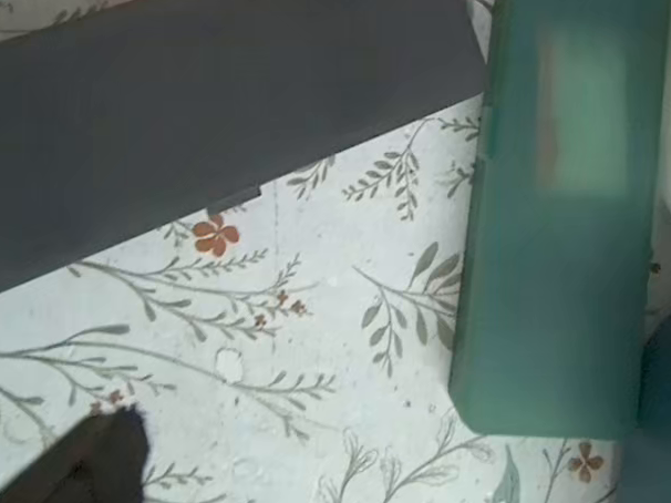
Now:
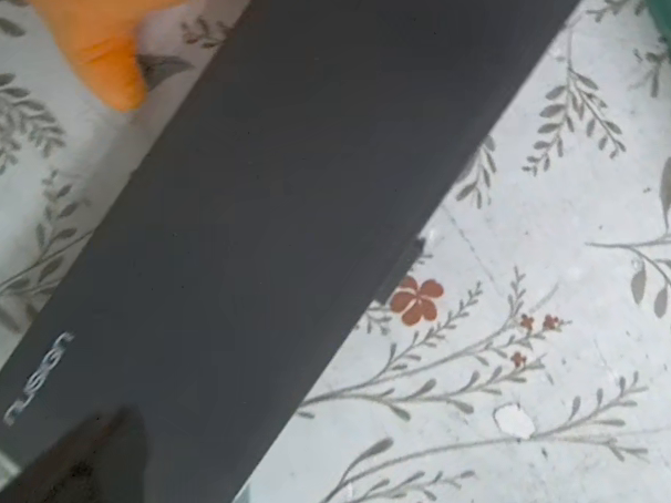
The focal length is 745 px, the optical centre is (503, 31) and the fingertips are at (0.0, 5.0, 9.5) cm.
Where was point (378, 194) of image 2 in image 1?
[251, 145]
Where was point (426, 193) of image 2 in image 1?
[286, 161]
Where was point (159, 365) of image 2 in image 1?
[2, 163]
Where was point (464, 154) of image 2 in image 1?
[316, 155]
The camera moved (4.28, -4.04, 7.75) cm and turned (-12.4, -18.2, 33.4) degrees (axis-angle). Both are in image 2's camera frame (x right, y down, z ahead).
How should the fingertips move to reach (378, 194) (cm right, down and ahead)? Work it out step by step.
Match in image 1: (251, 145)
Lens distortion: small
Corrected for the turn = (251, 145) rotated by (12.4, 18.2, -33.4) degrees = (540, 36)
Parallax in x = 540 - 378 = 162 px
Pixels from centre = 540 - 503 = 37 px
Depth = (focal length * move right - pixels from centre * move ahead) / parallax = (745 * 4.28 - 37 * 7.75) / 162 = (3188.6 - 286.75) / 162 = 2901.85 / 162 = 17.9 cm
Right of the camera ≈ -3.0 cm
Down from the camera ≈ 3.7 cm
Offset = (right, down, depth) - fingertips = (-3.0, 3.7, 17.9) - (0.0, 5.0, 9.5) = (-3.0, -1.3, 8.4) cm
Between the fingers? no
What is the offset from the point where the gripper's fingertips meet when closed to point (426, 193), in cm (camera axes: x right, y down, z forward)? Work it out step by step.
Match in image 1: (286, 161)
Lens distortion: small
Corrected for the turn = (286, 161) rotated by (12.4, 18.2, -33.4) degrees = (575, 31)
Parallax in y = 31 - 193 = -162 px
Pixels from centre = 31 - 31 = 0 px
Depth = (focal length * move down - pixels from centre * move ahead) / parallax = (745 * (-4.04) - 0 * 7.75) / (-162) = (-3009.8 - 0) / (-162) = -3009.8 / (-162) = 18.6 cm
Right of the camera ≈ -1.9 cm
Down from the camera ≈ 3.8 cm
Offset = (right, down, depth) - fingertips = (-1.9, 3.8, 18.6) - (0.0, 5.0, 9.5) = (-1.9, -1.2, 9.1) cm
Between the fingers? no
